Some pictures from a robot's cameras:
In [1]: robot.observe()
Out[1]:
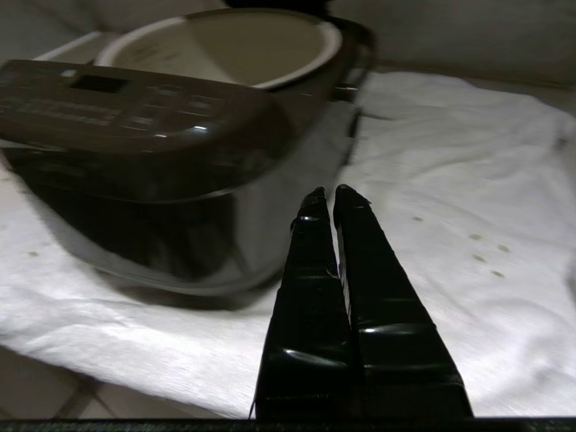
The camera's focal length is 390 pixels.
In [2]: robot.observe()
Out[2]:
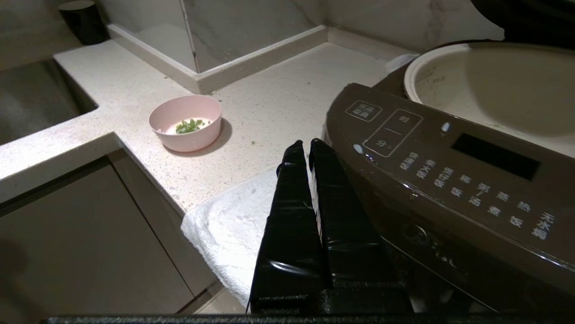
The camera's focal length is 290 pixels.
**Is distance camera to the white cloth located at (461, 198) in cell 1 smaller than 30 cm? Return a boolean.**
False

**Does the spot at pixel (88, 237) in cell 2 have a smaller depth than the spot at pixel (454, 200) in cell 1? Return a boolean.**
False

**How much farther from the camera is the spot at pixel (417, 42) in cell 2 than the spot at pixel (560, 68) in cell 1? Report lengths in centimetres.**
9.8 cm.

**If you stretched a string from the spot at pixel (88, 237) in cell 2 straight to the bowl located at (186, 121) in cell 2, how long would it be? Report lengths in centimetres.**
Roughly 35.0 cm.

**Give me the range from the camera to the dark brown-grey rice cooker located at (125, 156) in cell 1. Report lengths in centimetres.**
Roughly 21.8 cm.

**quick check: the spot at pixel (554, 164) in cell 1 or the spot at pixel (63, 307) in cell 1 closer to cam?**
The spot at pixel (63, 307) in cell 1.

